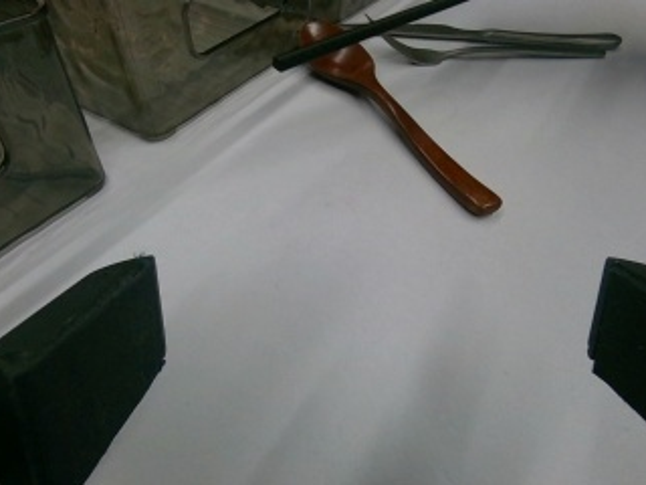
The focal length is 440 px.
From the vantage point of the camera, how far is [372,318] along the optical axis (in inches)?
6.42

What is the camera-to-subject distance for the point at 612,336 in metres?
0.073

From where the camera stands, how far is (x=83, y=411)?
64 millimetres

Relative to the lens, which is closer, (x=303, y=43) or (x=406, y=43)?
(x=303, y=43)

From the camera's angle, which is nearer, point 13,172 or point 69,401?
point 69,401

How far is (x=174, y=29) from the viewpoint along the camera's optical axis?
0.667 feet

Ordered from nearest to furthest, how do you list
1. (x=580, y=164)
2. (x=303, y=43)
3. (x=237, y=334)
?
(x=237, y=334), (x=580, y=164), (x=303, y=43)

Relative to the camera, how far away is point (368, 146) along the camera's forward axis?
0.233 metres

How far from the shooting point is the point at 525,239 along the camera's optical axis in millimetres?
193

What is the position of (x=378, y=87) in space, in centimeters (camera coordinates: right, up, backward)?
(3.2, 8.8, -24.8)

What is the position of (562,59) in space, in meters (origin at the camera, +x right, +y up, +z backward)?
(0.175, 0.134, -0.313)

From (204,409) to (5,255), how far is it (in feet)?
0.352

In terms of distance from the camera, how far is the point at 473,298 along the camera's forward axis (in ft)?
0.560

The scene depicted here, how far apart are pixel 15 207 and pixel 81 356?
0.141m

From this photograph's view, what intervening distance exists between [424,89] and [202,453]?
0.778ft

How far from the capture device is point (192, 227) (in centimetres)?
19.0

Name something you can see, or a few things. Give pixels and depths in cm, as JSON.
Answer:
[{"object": "chopstick", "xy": [364, 33], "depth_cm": 25.5}, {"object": "brown wooden spoon", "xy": [412, 132], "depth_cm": 22.7}]

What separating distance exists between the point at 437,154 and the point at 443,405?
12.4cm
